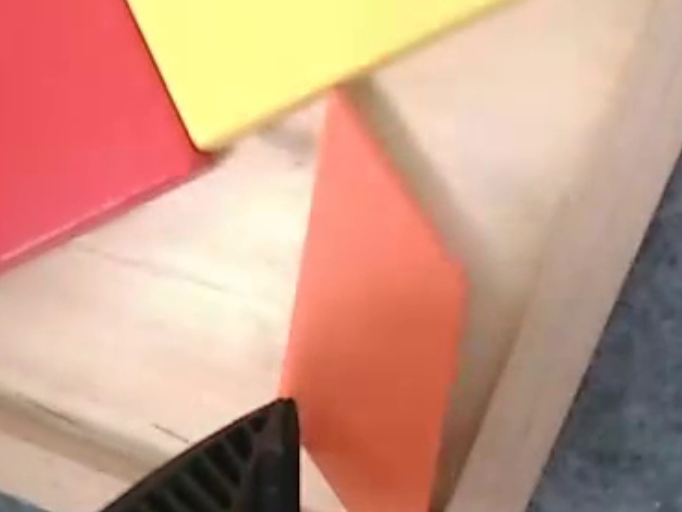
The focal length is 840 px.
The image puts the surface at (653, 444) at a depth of 131 mm.
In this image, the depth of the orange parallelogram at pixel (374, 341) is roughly 130 mm.
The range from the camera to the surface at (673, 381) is 130 mm.
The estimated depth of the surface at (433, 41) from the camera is 129 mm.
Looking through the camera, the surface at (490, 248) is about 131 mm away.
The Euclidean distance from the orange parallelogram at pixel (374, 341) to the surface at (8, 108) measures 70 mm.
